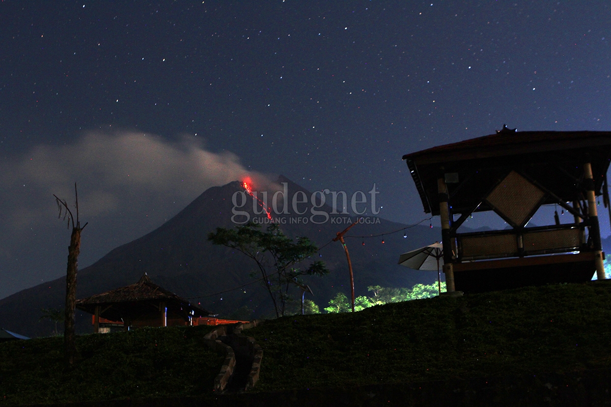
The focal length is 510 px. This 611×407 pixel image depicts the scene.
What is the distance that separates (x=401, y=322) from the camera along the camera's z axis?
11891 mm

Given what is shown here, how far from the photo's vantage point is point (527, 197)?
1511 cm

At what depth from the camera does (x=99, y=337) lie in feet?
48.2

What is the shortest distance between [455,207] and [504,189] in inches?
168

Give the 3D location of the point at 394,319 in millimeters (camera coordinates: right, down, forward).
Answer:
(2137, 2783, 12195)

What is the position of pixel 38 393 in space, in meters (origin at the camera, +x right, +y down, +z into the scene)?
(-5.34, 3.79, 10.20)

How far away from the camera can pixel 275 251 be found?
43.8 metres

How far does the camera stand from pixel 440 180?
15625mm

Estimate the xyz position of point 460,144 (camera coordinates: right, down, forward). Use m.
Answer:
(4.66, -1.77, 15.33)

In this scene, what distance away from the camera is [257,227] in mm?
44562

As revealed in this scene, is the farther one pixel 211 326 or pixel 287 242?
pixel 287 242

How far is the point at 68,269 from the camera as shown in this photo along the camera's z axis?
13.0 metres

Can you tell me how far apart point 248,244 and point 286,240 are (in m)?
3.27

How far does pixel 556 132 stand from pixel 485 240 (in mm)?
3914

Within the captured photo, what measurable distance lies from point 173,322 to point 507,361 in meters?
29.7

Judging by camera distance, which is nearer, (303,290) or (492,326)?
(492,326)

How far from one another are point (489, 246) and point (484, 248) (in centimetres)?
15

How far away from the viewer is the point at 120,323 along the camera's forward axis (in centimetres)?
4028

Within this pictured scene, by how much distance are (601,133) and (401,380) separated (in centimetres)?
1025

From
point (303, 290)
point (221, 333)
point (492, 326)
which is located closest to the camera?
point (492, 326)

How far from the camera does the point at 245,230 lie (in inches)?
1678

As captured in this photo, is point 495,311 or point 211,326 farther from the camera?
point 211,326

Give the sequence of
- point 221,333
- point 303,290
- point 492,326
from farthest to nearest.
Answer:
point 303,290 > point 221,333 > point 492,326
